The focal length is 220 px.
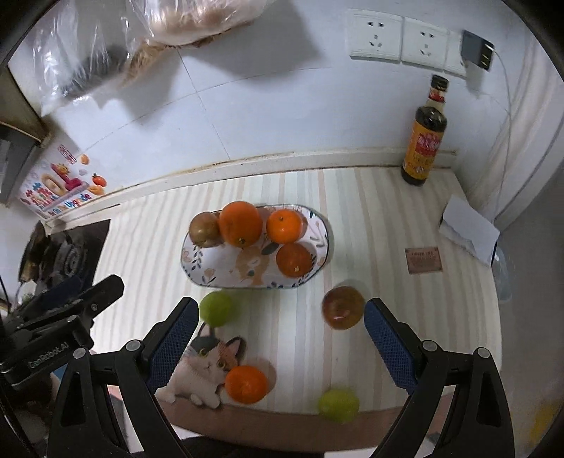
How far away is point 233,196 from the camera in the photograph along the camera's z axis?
0.46 metres

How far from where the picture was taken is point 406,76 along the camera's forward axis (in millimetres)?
241

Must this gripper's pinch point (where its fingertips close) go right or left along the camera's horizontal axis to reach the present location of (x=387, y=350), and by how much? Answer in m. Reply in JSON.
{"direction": "right", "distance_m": 0.047}

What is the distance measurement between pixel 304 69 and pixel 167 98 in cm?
24.3

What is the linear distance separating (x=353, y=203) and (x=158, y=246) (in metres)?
0.43

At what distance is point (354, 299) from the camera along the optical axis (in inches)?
10.62

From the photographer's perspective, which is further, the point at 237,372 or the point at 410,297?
the point at 410,297

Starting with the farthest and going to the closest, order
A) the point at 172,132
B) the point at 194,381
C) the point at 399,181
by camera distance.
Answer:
the point at 399,181
the point at 172,132
the point at 194,381

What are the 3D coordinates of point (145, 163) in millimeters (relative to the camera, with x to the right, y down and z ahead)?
(-337, -189, 443)

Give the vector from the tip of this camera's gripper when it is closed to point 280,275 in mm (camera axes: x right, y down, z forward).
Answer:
(-2, 22, 221)

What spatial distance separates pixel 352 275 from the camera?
1.112ft

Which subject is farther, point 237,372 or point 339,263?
point 339,263

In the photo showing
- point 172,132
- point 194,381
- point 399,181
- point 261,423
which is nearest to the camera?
point 261,423

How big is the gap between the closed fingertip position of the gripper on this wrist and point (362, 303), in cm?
18.7

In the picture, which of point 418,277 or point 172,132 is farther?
point 172,132

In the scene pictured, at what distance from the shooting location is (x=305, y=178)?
1.467 ft

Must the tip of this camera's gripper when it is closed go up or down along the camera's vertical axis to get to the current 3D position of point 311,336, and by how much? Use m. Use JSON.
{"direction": "down", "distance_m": 0.111}

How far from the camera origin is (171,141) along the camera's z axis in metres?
0.39

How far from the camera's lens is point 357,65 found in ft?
0.80

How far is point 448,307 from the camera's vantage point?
27.6 centimetres

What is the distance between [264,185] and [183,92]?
25.8 cm

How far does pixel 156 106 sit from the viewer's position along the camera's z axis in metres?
0.31

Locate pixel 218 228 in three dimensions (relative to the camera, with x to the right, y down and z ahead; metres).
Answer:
(-0.108, -0.020, 0.369)

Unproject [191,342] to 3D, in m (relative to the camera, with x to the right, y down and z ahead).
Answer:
(-0.156, 0.182, 0.332)

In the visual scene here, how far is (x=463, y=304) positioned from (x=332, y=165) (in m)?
0.39

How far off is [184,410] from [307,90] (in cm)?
59.6

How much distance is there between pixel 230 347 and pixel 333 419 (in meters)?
0.20
